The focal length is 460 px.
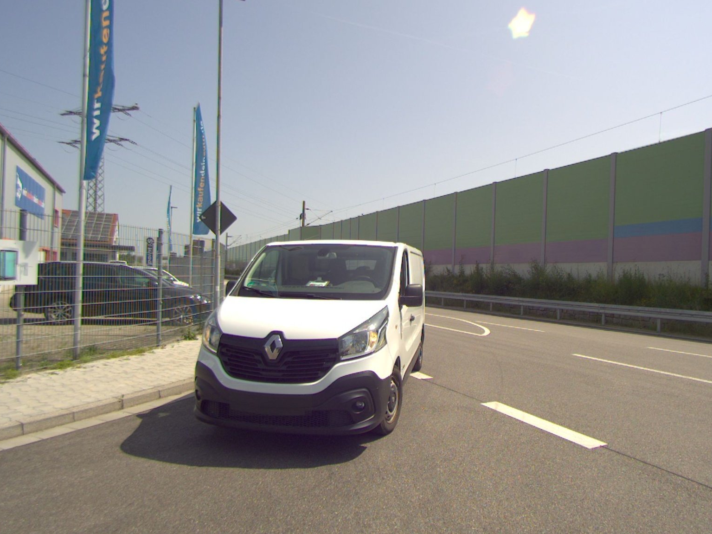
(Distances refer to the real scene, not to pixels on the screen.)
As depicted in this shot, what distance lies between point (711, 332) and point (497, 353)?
923 cm

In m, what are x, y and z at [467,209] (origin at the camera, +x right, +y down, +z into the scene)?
(7.01, -3.41, 28.25)

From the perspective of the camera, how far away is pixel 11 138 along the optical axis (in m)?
23.8

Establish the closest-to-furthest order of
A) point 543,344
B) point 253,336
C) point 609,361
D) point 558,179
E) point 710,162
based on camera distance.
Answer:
point 253,336 < point 609,361 < point 543,344 < point 710,162 < point 558,179

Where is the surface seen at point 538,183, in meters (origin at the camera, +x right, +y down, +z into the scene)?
(9.40, -4.12, 23.13)

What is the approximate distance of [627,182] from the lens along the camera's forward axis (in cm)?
1872

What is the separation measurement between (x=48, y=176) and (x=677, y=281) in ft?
127

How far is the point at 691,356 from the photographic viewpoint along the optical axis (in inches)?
331

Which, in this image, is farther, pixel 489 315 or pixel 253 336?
pixel 489 315

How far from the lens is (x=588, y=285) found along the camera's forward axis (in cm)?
1909

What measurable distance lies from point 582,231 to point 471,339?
1316cm

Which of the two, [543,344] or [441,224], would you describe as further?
[441,224]

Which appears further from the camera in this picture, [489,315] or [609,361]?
[489,315]

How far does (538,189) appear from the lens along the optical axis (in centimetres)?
2313

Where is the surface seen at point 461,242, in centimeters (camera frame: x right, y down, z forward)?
(671, -150, 2873)

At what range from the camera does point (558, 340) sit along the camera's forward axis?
33.8 feet

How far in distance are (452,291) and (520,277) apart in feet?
11.9

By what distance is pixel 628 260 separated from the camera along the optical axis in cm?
1854

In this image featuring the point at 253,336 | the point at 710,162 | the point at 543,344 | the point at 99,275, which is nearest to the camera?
the point at 253,336

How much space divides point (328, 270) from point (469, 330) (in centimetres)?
656

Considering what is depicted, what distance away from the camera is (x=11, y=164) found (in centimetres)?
2472

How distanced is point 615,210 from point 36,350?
20.3 meters

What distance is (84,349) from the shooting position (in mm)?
7623
